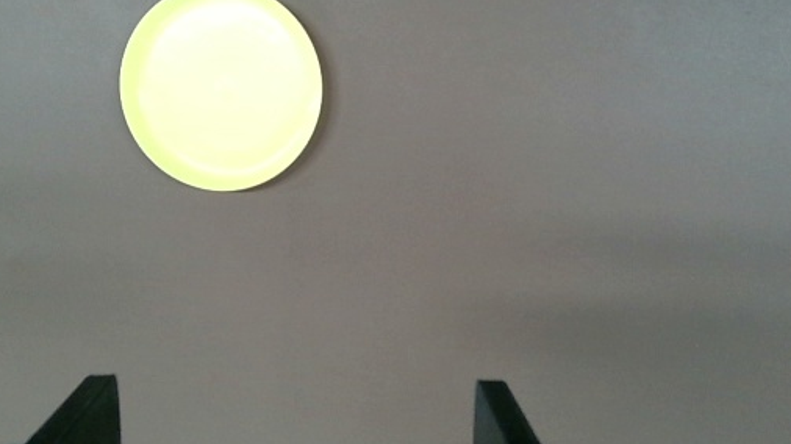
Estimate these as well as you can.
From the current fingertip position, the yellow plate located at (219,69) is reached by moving 9.9 centimetres left, 11.0 centimetres up and 41.0 centimetres forward.
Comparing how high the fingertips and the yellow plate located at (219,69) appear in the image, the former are lower.
